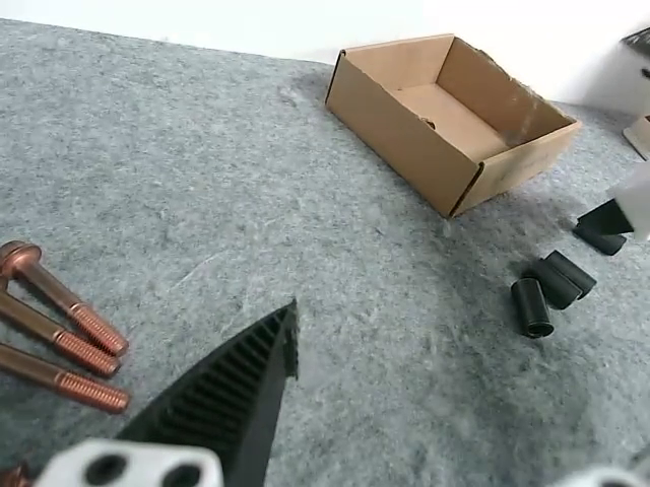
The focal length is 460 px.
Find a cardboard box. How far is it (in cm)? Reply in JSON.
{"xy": [401, 116], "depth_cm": 34.3}
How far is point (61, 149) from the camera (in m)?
0.287
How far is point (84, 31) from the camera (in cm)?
38.3
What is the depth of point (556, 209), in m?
0.392
